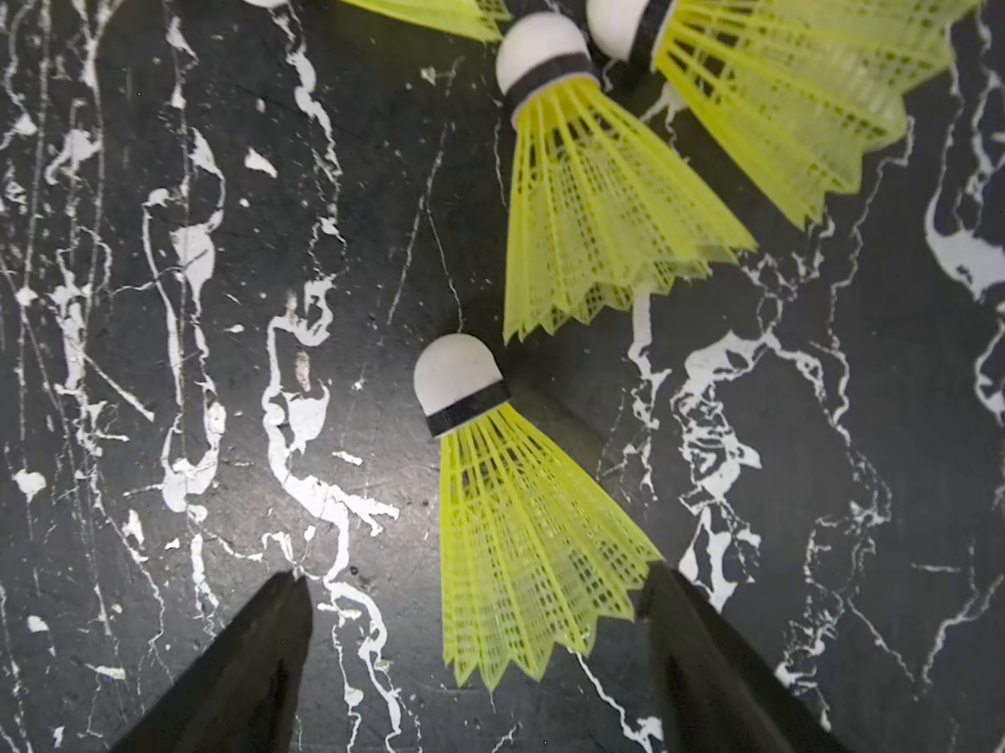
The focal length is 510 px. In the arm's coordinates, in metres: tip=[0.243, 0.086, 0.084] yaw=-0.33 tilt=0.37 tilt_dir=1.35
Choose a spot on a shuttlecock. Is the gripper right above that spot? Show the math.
Shuttlecock: pixel (547, 557)
Where the gripper would land: (488, 482)
Gap right in the picture ~ 0.015 m
Gap up in the picture ~ -0.014 m
Picture right, in the arm's axes = (cos(yaw), sin(yaw)) = (cos(-0.33), sin(-0.33)) = (0.946, -0.324)
Picture up, in the arm's axes = (-sin(yaw), cos(yaw)) = (0.324, 0.946)
Move = gap right * picture right + gap up * picture up = 0.015 * (0.946, -0.324) + (-0.014) * (0.324, 0.946) = (0.010, -0.018) m
New position = tip + move = (0.243, 0.086) + (0.010, -0.018) = (0.253, 0.068) m
Distance to move = sqrt(0.010**2 + (-0.018)**2) = 0.021 m
Lined up (within 0.02 m)? 0.021 >= 0.02, so no
